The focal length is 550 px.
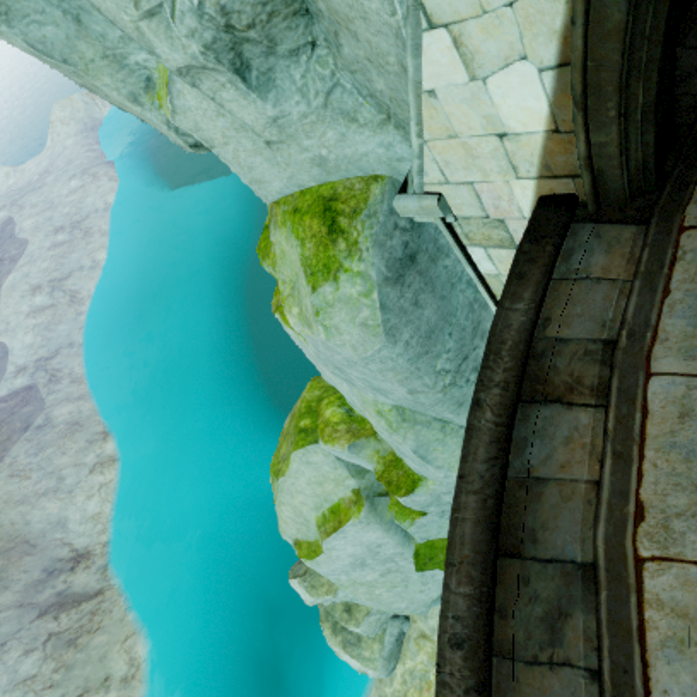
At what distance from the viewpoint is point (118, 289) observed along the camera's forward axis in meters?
43.4

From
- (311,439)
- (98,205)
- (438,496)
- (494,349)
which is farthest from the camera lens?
(98,205)

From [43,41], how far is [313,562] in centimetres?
1174

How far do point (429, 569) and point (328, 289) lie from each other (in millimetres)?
9500

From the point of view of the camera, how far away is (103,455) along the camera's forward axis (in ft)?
104

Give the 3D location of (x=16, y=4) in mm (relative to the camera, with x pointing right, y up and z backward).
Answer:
(-2626, 2733, -4652)

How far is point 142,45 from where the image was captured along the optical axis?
4.18 metres

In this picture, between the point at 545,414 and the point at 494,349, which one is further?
the point at 494,349

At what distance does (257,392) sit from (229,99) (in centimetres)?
2949

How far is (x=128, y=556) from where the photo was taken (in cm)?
2755

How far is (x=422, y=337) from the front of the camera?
5982 millimetres

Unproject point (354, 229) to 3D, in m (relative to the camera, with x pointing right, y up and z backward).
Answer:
(0.07, 1.12, -5.26)

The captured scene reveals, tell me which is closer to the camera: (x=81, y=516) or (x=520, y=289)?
(x=520, y=289)

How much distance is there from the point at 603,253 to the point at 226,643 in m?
25.8

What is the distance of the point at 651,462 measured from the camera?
2671mm

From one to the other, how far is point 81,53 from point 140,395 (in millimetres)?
32154

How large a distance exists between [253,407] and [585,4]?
3057cm

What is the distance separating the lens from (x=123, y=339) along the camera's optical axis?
39.7m

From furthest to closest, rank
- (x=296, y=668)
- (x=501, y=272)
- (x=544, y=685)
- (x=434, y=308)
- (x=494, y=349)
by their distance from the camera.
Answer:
(x=296, y=668) → (x=434, y=308) → (x=501, y=272) → (x=494, y=349) → (x=544, y=685)

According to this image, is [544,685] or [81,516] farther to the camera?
[81,516]

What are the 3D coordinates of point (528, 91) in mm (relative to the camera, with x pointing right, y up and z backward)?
(1043, 1470, -3120)

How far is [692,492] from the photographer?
8.22ft

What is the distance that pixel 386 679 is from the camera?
17143 mm
